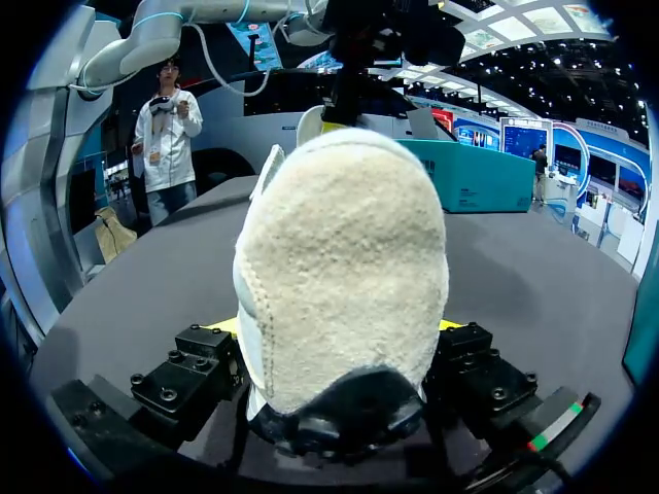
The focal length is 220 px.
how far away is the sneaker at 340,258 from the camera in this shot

approx. 5.3 cm

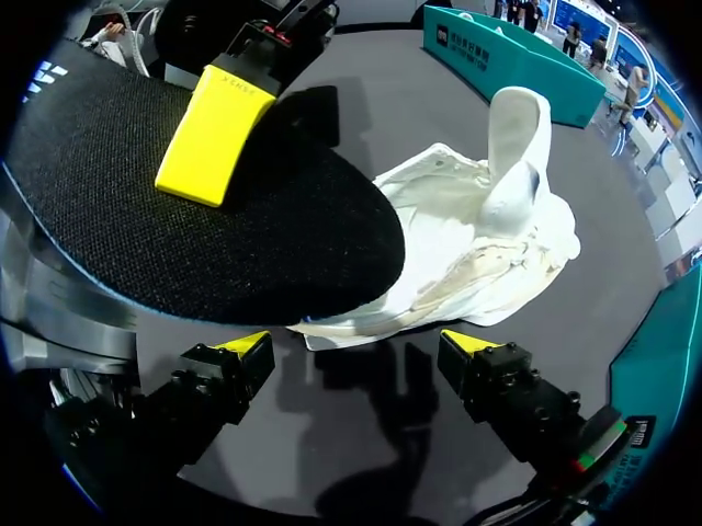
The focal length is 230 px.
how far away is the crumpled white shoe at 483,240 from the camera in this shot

approx. 8.7 cm

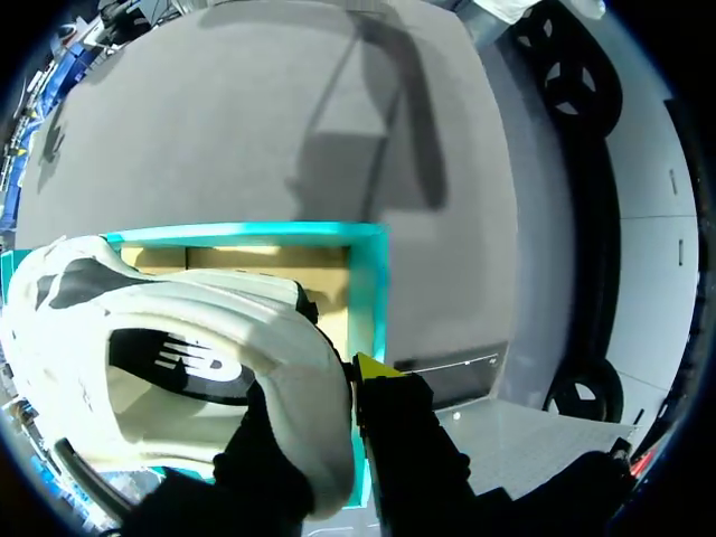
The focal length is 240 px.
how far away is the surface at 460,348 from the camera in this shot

approx. 31.4 cm

